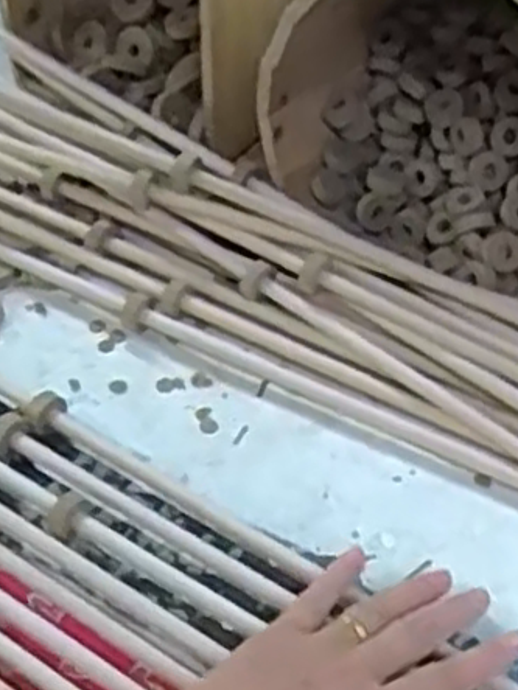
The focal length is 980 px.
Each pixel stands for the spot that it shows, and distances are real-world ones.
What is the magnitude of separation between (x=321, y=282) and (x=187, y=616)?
223mm

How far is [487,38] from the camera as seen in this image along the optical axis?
0.66m

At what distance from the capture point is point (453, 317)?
0.60 m

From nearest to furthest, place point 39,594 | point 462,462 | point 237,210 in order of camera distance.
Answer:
point 39,594, point 462,462, point 237,210

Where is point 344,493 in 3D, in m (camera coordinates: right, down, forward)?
(0.049, 0.085, 0.549)

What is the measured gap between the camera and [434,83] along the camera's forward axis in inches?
26.39

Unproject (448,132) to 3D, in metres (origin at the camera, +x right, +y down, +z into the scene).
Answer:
(0.126, -0.138, 0.655)

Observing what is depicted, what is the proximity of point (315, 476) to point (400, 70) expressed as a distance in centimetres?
29.2

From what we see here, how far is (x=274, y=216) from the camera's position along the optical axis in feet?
2.06

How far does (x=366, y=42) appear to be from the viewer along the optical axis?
26.35 inches

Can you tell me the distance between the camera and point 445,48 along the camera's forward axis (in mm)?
670

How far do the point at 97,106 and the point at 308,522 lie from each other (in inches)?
14.70

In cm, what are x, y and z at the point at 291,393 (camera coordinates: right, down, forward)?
(2.0, 3.1, 60.1)

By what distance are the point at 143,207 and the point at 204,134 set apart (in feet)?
0.33

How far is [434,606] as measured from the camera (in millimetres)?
477

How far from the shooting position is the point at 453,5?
26.38 inches

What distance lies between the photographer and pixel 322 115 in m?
0.67

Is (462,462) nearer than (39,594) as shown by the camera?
No

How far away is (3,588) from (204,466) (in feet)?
0.43

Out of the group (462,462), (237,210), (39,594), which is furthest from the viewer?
(237,210)

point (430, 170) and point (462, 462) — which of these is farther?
point (430, 170)

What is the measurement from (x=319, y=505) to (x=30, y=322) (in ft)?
0.78
